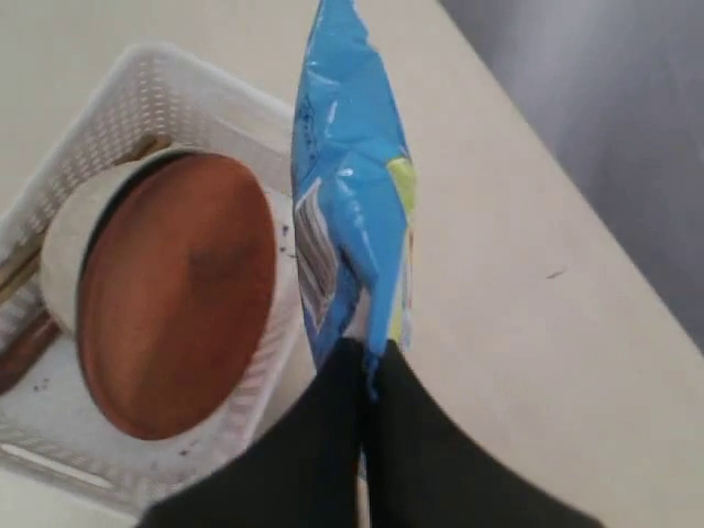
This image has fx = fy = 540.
**Question:** Camera distance of the brown-red plate at x=177, y=298? No need to be exact. Write numbers in words.
**Answer:** twenty-seven centimetres

**Question:** Camera distance of the point at x=19, y=123? No need to be exact. Write numbers in words.
**Answer:** thirty-five centimetres

**Question:** Camera distance of the blue snack packet at x=352, y=198? No need to be exact. Write numbers in words.
**Answer:** eleven centimetres

**Question:** Camera distance of the point at x=559, y=437? No need to be exact. Write numbers in words.
**Answer:** forty centimetres

**Question:** Camera distance of the point at x=79, y=96? No need to be exact. Write numbers in words.
**Answer:** thirty-seven centimetres

**Question:** Camera distance of the point at x=672, y=497? No need to be exact. Write numbers in words.
**Answer:** forty-one centimetres

